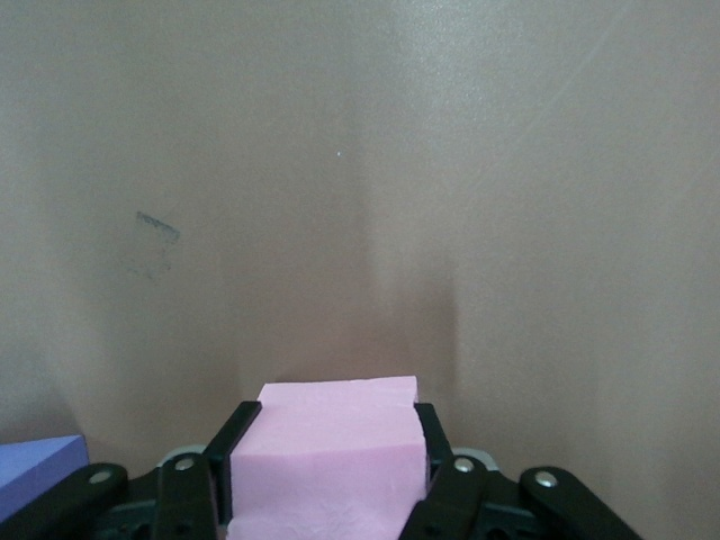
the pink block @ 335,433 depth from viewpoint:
12.8cm.
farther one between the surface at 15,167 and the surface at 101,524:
The surface at 15,167.
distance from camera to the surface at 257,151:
17.5cm.
